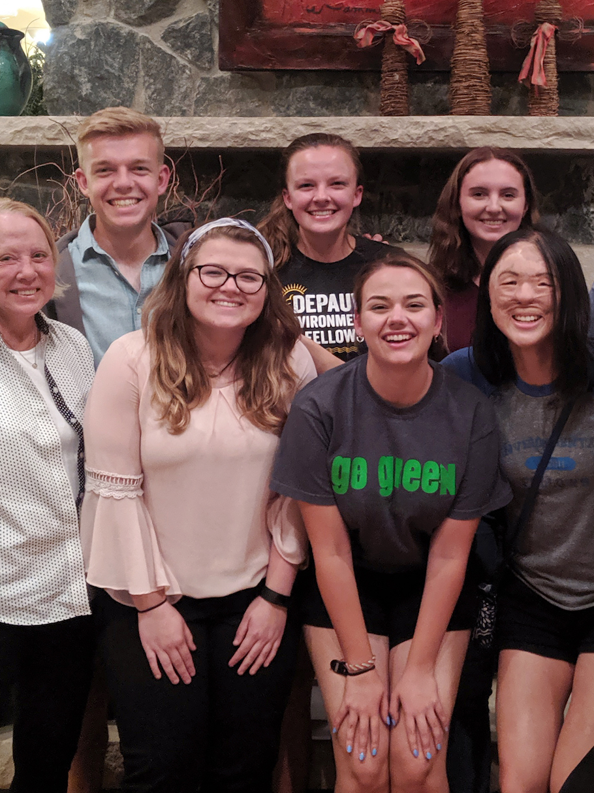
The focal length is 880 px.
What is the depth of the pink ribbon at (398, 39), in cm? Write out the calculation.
Edge pixels: (353, 35), (425, 56)
Actual span ≈ 23.3 cm
Span in pixels = √((425 − 353)² + (56 − 35)²) = 75 px
Depth = focal length × actual span ÷ span in pixels = 880 × 23.3 ÷ 75 = 273.4 cm
